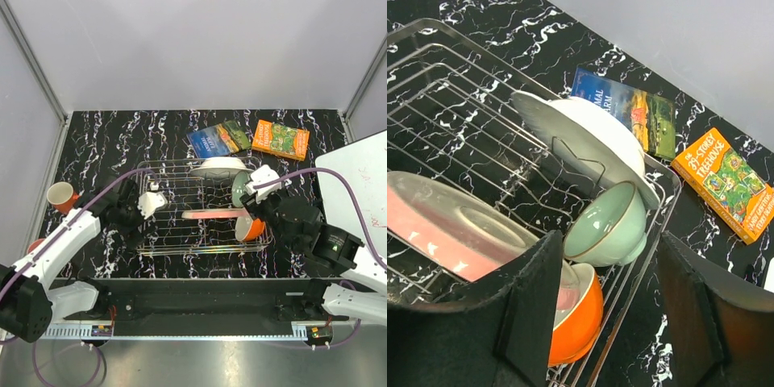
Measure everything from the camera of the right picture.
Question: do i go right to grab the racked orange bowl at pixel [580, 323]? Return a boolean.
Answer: False

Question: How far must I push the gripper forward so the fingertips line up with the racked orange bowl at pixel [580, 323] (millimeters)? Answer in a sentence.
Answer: Only counting the approach direction, the racked orange bowl at pixel [580, 323] is forward of the fingertip plane by 8mm.

